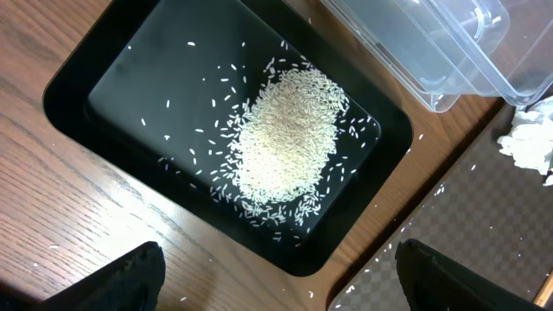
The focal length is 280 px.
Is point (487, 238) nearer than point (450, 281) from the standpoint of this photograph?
No

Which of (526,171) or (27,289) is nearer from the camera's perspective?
(27,289)

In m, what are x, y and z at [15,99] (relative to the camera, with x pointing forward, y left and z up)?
(0.233, 0.221, 0.047)

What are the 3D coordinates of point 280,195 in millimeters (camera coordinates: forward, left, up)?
(290, -2, -41)

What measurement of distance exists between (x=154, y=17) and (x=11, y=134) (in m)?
0.157

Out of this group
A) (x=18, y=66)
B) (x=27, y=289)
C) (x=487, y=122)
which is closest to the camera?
(x=18, y=66)

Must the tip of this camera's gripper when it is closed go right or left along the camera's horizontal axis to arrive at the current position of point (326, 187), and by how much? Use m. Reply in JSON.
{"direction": "right", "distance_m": 0.052}

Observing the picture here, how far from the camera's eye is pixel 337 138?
0.295 m

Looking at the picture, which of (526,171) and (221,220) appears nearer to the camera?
(221,220)

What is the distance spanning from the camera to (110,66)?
0.796ft

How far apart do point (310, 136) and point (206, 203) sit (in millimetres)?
123

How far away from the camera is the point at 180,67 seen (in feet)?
0.834

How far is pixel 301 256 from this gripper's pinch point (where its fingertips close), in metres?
0.215

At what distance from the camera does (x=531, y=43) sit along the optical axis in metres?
0.247

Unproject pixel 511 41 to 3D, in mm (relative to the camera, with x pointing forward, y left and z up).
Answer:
(294, -247, 122)

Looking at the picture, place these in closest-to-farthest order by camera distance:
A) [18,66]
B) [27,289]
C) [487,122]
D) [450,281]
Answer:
[450,281] → [18,66] → [27,289] → [487,122]

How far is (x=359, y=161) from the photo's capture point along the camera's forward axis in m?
0.305

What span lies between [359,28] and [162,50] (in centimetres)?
19.1

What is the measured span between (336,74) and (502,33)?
204mm

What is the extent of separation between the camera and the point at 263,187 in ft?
0.936

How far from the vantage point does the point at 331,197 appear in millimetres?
303

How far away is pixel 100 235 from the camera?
0.263 meters

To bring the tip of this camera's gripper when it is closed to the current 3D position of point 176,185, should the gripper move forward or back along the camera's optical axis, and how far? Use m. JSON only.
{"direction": "forward", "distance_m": 0.169}

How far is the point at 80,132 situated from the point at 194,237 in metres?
0.138

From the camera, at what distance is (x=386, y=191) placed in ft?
1.049

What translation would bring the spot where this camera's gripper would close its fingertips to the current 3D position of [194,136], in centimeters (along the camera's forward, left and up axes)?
(16.9, 7.8, 5.3)

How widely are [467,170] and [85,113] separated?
410 mm
